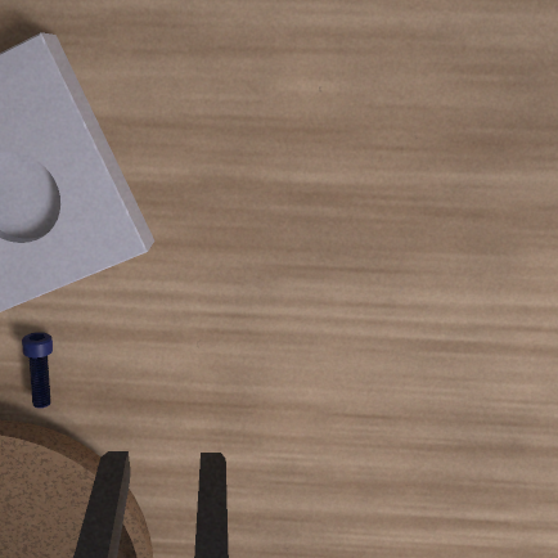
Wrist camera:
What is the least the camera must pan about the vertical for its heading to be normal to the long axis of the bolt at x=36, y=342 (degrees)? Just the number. 86
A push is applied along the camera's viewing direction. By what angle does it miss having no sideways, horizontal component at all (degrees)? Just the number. 19
